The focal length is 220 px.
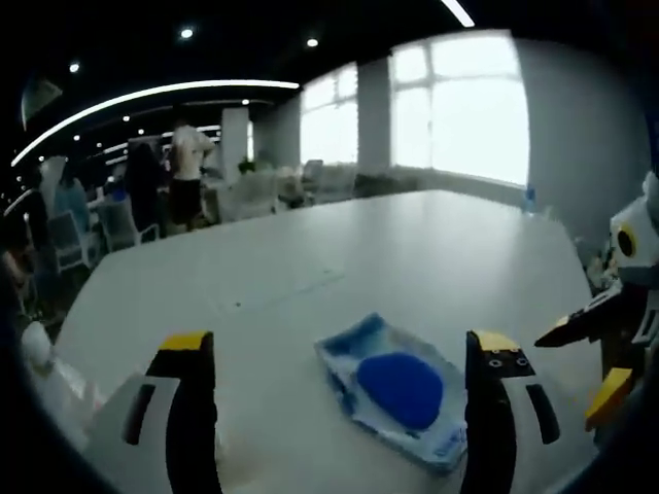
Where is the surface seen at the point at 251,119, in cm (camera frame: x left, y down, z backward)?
(252.5, -357.2, -531.0)

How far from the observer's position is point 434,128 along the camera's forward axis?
2.04 meters

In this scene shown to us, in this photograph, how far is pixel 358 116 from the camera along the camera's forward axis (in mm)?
2806

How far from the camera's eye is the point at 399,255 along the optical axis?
530 mm

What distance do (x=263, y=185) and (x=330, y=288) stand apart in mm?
1884

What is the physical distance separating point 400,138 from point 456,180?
92.0cm

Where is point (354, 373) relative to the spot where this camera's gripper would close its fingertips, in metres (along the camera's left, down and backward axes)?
(-0.021, 0.097, -0.090)

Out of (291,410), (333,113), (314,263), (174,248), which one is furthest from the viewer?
(333,113)

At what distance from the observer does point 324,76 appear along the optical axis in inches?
123.28

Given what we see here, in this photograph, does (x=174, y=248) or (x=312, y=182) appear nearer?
(x=174, y=248)

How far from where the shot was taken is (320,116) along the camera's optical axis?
3517 millimetres

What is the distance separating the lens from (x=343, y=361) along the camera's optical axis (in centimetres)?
22.9

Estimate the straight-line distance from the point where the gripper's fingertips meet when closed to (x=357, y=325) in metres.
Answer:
0.16

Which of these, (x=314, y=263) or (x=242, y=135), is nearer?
(x=314, y=263)

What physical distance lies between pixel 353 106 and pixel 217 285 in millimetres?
3325

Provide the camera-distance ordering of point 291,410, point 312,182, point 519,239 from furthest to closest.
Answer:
point 312,182
point 519,239
point 291,410

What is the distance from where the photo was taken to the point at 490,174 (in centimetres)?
169.4

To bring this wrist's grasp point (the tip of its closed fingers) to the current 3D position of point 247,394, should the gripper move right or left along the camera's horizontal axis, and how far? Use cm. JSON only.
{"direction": "left", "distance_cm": 9.9}

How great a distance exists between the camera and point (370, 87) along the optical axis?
249.2 centimetres

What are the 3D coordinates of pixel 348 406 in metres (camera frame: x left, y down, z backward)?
(-0.011, 0.166, -0.176)

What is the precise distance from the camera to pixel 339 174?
100.18 inches

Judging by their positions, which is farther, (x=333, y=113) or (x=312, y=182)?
(x=333, y=113)

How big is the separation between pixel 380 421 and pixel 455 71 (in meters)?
2.75

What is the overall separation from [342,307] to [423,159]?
2.41 m

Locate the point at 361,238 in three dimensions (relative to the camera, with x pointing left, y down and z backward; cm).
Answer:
(-7.1, -1.2, -65.3)

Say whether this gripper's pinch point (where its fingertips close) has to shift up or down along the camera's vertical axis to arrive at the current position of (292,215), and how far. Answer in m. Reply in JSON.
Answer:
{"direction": "up", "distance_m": 0.164}

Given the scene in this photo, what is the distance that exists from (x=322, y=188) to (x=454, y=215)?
6.329 ft
